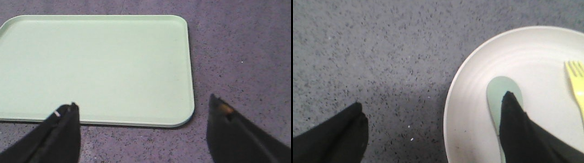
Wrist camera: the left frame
Approach-axis distance from fingertips to the light-green tray @ column 90, row 66, please.
Answer: around 12.2 inches
Exercise: find the lateral displacement from the fingertips to the light-green tray @ column 90, row 66.
Answer: left by 3.3 inches
